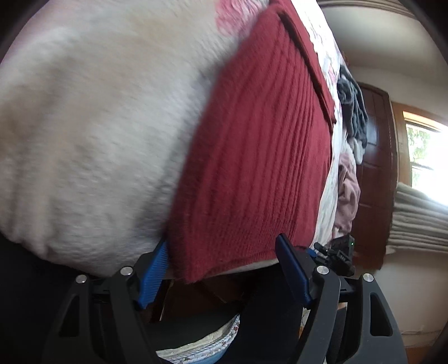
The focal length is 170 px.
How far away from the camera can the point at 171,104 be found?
80 millimetres

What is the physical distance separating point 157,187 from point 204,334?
12.96 inches

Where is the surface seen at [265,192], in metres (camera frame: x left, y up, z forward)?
(-0.042, -0.002, 0.170)

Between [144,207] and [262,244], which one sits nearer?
[144,207]

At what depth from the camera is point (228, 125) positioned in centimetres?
11.4

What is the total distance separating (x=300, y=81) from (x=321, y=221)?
547mm

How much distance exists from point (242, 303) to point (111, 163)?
441 millimetres

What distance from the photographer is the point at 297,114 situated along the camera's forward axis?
0.212 m

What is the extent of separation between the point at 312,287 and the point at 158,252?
0.273 ft

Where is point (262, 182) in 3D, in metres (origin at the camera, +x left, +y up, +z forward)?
(-0.039, 0.008, 0.164)

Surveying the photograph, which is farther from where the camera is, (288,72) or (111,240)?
(288,72)

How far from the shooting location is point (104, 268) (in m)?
0.074

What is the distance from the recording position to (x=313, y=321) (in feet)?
0.131

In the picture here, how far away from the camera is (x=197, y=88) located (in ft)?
0.293

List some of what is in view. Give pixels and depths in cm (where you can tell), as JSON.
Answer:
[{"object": "bright window", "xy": [425, 157]}, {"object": "brown door", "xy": [377, 168]}, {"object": "dark red knitted garment", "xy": [258, 157], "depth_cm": 14.9}, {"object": "white fleecy blanket", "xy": [92, 126], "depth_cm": 5.3}]

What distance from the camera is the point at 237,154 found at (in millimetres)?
127

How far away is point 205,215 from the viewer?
0.117 meters

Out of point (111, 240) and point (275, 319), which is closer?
point (111, 240)
